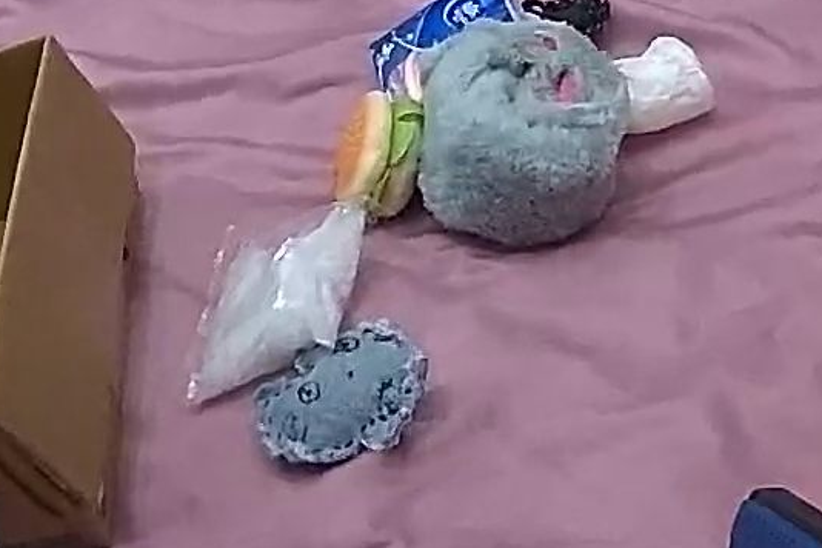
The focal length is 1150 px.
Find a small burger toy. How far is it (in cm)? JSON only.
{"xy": [380, 157], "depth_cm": 46.2}
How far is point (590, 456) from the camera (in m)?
0.373
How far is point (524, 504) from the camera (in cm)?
36.8
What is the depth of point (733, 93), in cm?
47.4
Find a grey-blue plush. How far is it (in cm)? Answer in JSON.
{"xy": [519, 157], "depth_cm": 41.3}
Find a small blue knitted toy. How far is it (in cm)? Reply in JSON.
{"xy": [342, 396], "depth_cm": 40.7}
